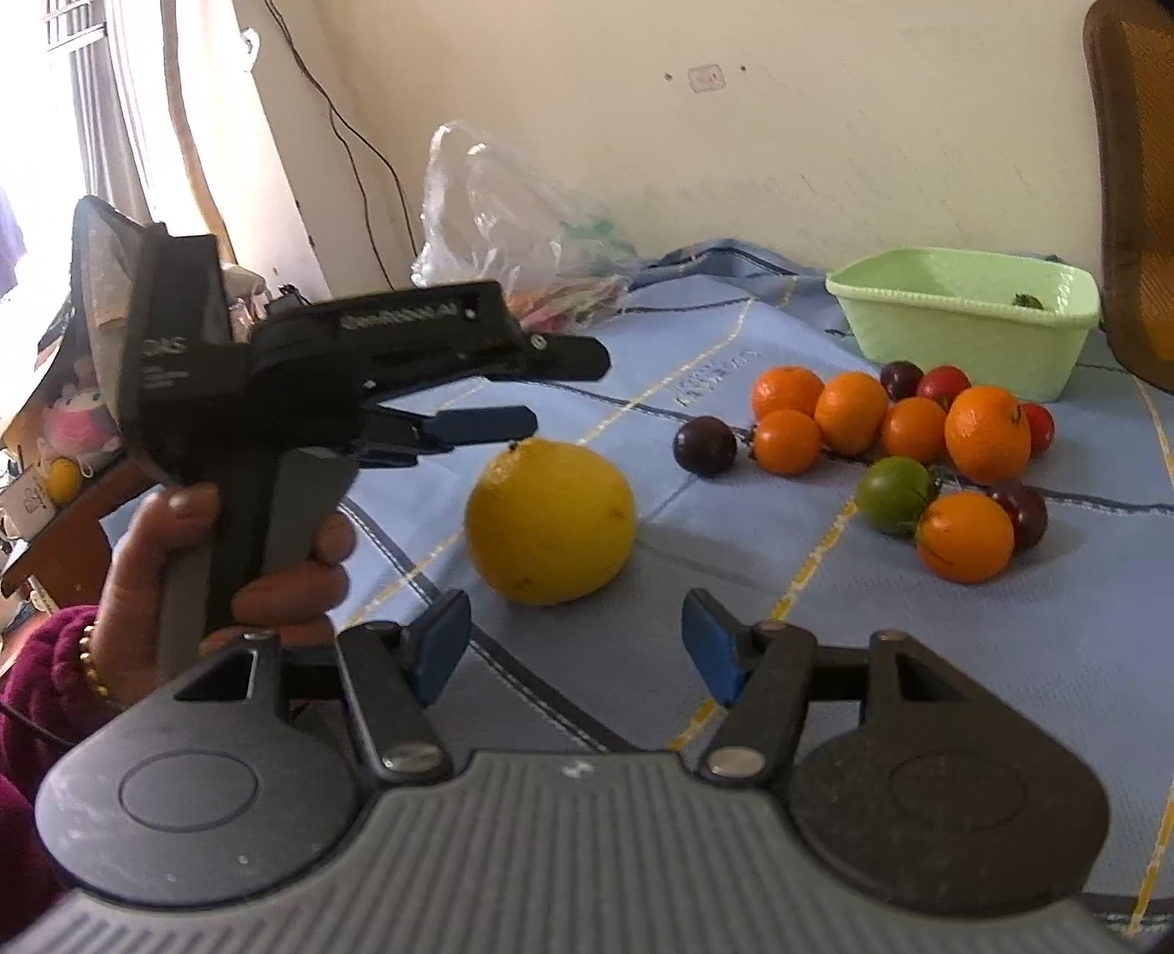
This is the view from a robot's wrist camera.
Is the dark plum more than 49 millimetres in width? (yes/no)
no

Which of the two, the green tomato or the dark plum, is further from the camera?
the dark plum

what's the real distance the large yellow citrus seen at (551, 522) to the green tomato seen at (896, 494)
125 millimetres

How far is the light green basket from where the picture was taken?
222 millimetres

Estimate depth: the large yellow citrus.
189 millimetres

